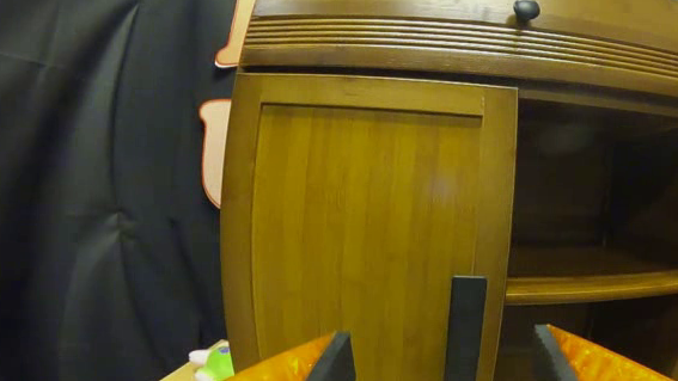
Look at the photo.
The distance from the camera to the spot at pixel (110, 158) comes out to 85 cm.
Seen from the camera, the small green toy at pixel (214, 360) lies at a depth of 61 cm.
The spot at pixel (282, 338) is at a depth of 37 cm.
